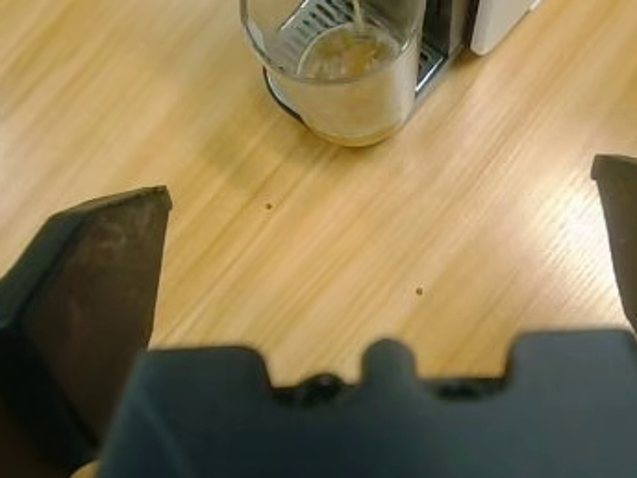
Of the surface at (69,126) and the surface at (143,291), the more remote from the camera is the surface at (69,126).
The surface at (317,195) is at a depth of 31 cm.
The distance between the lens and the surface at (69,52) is 35 cm.
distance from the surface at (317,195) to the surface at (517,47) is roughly 15 cm
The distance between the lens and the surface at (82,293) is 9 cm.
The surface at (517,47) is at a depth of 31 cm.
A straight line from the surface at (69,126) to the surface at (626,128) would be 33 cm long.
